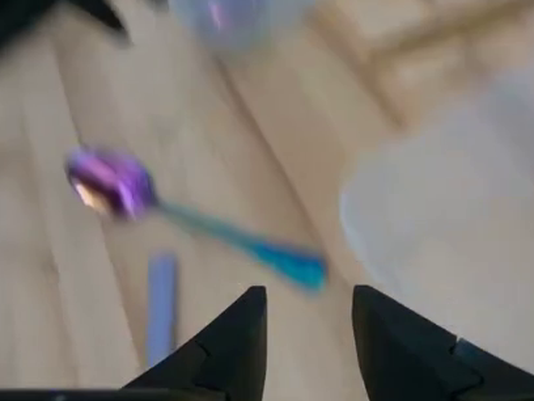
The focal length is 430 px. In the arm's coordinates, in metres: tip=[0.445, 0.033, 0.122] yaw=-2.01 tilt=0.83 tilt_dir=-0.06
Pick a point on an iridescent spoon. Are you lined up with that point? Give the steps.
Iridescent spoon: at (109, 177)
Spot straight below the gripper: (386, 353)
Error right in the picture ≈ -0.170 m
Error up in the picture ≈ 0.118 m
Picture right, in the arm's axes = (cos(yaw), sin(yaw)) = (cos(-2.01), sin(-2.01)) = (-0.425, -0.905)
Picture up, in the arm's axes = (-sin(yaw), cos(yaw)) = (0.905, -0.425)
Move = error right × picture right + error up × picture up = -0.170 × (-0.425, -0.905) + 0.118 × (0.905, -0.425) = (0.179, 0.104) m
New position = tip + move = (0.445, 0.033) + (0.179, 0.104) = (0.624, 0.137) m
Distance to move = √(0.179² + 0.104²) = 0.207 m
Lined up (within 0.02 m)? 0.207 ≥ 0.02, so no
